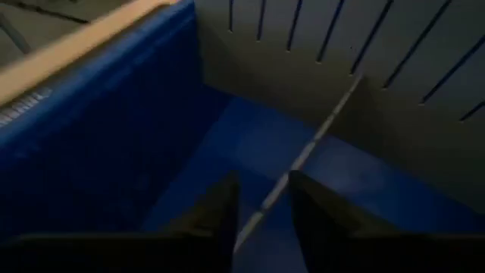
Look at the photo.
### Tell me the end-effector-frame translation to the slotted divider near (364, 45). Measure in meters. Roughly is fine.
It's 0.08 meters to the right, 0.06 meters up and 0.10 meters forward in the gripper's frame.

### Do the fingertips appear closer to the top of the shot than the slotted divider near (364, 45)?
No.

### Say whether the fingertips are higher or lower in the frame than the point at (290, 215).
The fingertips are higher in the frame.

